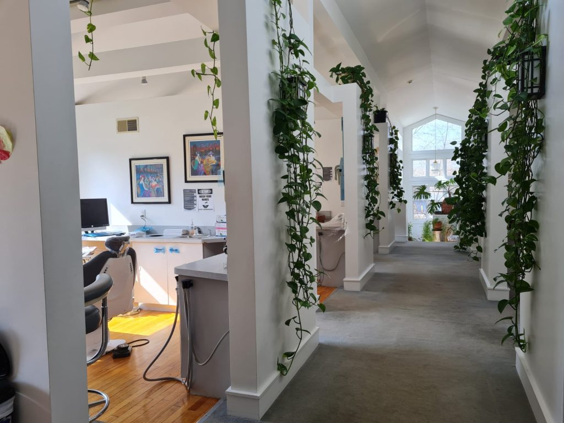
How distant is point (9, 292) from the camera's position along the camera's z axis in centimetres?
121

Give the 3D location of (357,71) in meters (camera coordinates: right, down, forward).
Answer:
(0.91, -1.68, 5.31)

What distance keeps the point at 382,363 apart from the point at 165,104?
449 cm

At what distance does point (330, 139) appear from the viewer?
25.6 ft

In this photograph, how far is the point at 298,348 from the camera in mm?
2875

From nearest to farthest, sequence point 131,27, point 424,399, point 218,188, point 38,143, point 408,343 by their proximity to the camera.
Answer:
point 38,143 → point 424,399 → point 408,343 → point 131,27 → point 218,188

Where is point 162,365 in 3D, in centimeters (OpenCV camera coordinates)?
(-91, 117, 336)

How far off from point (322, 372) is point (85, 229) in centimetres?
430

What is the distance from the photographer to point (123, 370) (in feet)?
11.0

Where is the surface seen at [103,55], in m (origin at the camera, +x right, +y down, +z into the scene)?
(-2.14, -1.87, 5.30)

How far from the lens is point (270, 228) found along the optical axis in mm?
2518

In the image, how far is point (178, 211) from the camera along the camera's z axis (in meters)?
6.04

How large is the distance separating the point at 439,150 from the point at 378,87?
241 inches

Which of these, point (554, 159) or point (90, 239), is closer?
point (554, 159)

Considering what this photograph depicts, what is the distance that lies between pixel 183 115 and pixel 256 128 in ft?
12.8

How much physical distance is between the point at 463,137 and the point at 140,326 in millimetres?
10977

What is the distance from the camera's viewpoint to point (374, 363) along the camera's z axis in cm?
306

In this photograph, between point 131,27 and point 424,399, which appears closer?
point 424,399

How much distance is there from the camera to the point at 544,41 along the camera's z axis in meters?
2.24

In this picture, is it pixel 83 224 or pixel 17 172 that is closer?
pixel 17 172

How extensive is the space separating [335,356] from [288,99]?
6.09ft

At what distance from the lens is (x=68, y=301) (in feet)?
4.09

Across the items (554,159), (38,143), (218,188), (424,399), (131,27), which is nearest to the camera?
(38,143)
